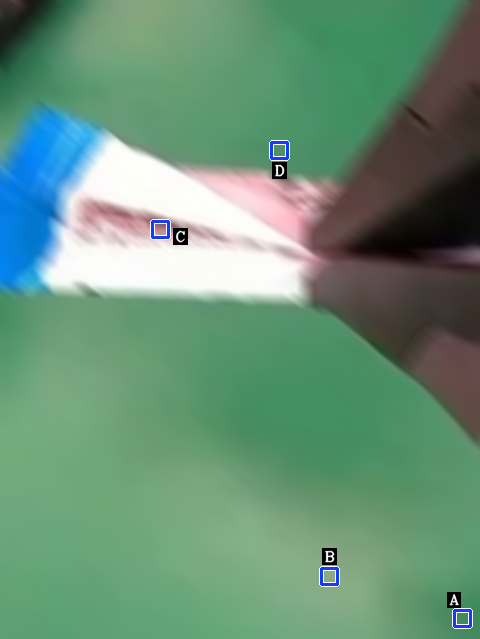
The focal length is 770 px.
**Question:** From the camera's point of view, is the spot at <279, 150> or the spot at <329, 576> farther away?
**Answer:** The spot at <279, 150>.

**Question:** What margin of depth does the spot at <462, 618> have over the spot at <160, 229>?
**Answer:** 119 mm.

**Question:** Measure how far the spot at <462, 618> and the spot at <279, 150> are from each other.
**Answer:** 203 mm.

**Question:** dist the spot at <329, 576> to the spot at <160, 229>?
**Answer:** 172 mm.

